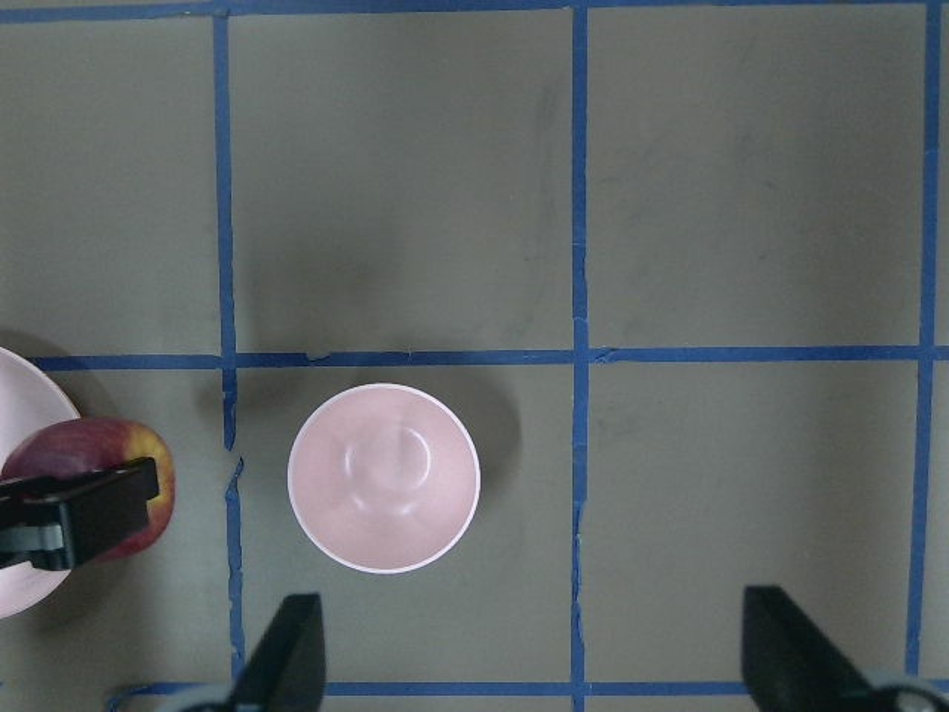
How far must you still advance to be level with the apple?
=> ~17.7 centimeters
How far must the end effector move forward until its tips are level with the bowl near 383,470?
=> ~31.0 centimeters
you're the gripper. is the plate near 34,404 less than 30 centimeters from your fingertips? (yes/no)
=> no
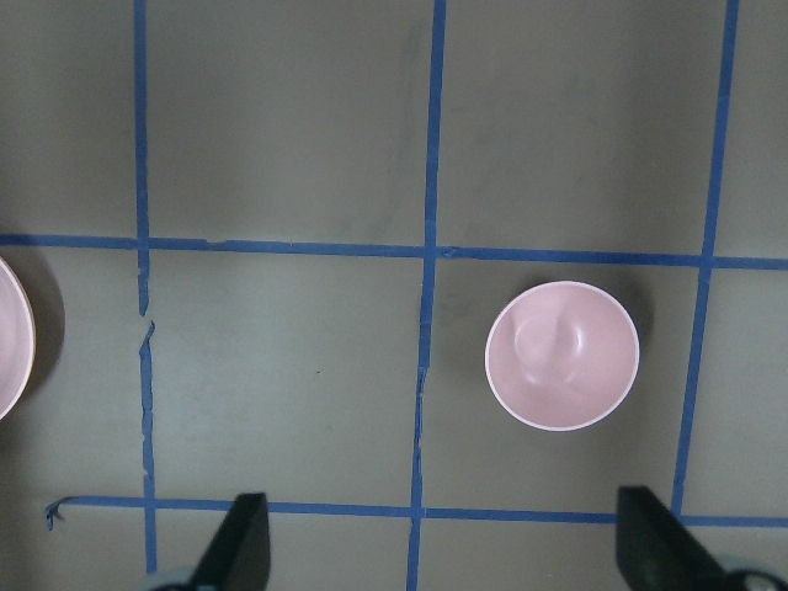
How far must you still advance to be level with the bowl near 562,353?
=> ~33.6 centimeters
